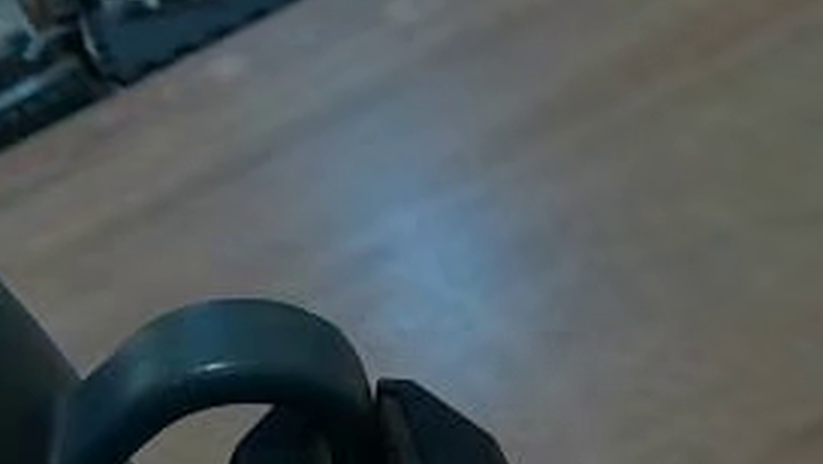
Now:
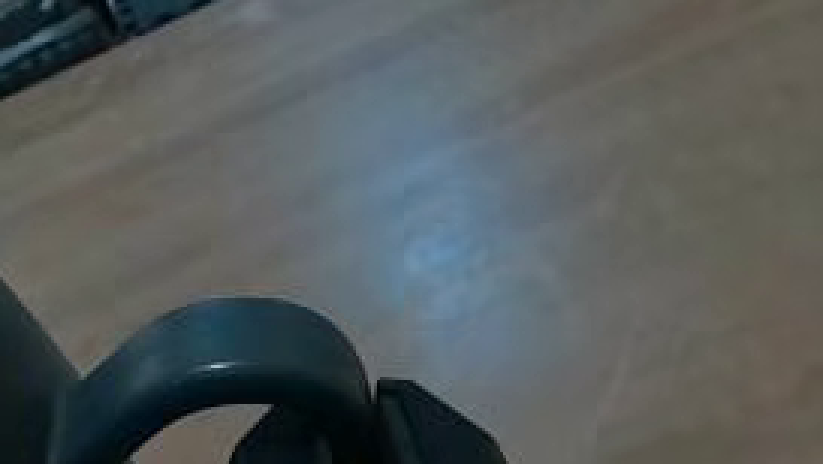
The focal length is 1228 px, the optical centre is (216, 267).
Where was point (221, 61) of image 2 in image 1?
[192, 119]
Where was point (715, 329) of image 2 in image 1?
[684, 395]
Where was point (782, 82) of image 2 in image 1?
[745, 130]
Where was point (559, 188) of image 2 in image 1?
[526, 246]
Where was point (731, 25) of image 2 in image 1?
[693, 71]
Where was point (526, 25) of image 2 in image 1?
[491, 75]
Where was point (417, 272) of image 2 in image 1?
[386, 339]
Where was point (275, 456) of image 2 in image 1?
on the gripper
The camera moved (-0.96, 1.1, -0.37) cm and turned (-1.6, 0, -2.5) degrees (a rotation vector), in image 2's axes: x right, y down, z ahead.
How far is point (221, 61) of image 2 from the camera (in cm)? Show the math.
Match in image 1: (192, 119)
Lens distortion: small
Without the rotation = (192, 119) rotated by (1.6, 0, 2.5) degrees = (199, 83)
Shift in x = 199 - 221 = -22 px
Pixels from centre = 199 - 216 = -17 px
Depth = (focal length * move right - pixels from centre * move ahead) / shift = (1228 * (-0.96) - (-17) * (-0.37)) / (-22) = (-1178.88 - 6.29) / (-22) = -1185.17 / (-22) = 53.9 cm
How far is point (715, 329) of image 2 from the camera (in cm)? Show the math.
Match in image 1: (684, 395)
Lens distortion: small
Without the rotation = (684, 395) rotated by (1.6, 0, 2.5) degrees = (677, 381)
Shift in y = 381 - 329 = 52 px
Pixels from centre = 381 - 267 = 114 px
Depth = (focal length * move down - pixels from centre * move ahead) / shift = (1228 * 1.1 - 114 * (-0.37)) / 52 = (1350.8 - (-42.18)) / 52 = 1392.98 / 52 = 26.8 cm
